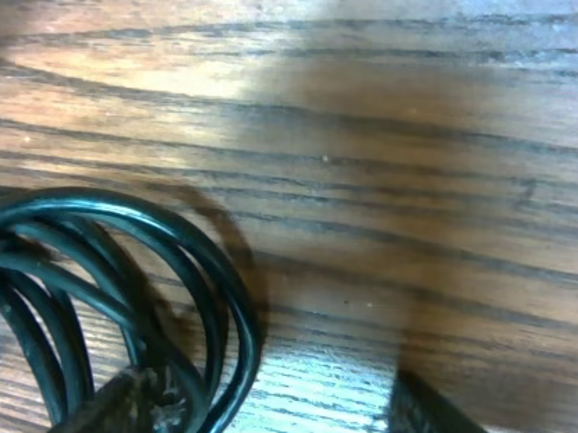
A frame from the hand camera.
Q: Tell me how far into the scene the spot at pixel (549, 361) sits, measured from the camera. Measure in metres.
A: 0.088 metres from the camera.
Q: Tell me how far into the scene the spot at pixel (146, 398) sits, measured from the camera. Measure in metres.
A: 0.084 metres from the camera.
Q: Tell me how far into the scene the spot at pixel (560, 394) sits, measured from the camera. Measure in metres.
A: 0.089 metres from the camera.
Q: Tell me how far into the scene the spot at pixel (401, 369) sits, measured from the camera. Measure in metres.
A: 0.095 metres from the camera.
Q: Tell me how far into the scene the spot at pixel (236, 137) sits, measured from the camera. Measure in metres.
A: 0.092 metres from the camera.
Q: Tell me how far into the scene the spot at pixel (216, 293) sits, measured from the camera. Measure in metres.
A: 0.100 metres from the camera.
